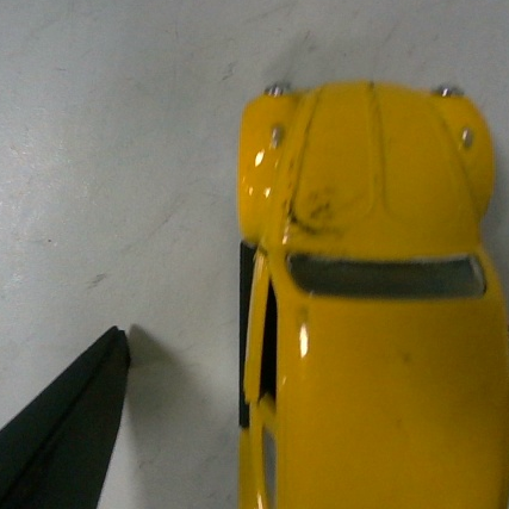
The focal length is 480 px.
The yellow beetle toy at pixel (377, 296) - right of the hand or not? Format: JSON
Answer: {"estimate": true}
